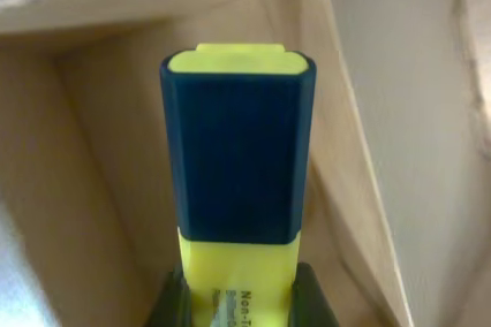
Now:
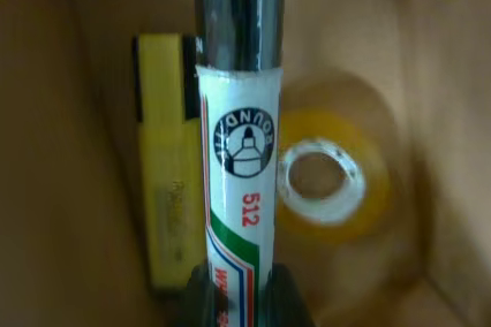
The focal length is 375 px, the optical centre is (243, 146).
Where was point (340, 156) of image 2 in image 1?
hidden
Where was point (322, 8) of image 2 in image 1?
hidden
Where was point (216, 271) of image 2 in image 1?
moved
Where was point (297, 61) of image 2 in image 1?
hidden
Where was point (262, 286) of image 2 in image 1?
on the gripper
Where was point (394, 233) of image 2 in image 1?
[314, 229]
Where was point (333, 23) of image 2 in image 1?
hidden
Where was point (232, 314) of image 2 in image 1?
on the gripper
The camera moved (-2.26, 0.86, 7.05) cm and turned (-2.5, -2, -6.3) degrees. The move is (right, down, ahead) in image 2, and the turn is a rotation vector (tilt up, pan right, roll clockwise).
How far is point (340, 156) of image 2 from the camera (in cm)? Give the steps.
Match in image 1: hidden, so can't triangulate
Estimated depth ≈ 16.6 cm
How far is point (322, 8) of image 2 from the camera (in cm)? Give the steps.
Match in image 1: hidden, so can't triangulate
Estimated depth ≈ 15.8 cm
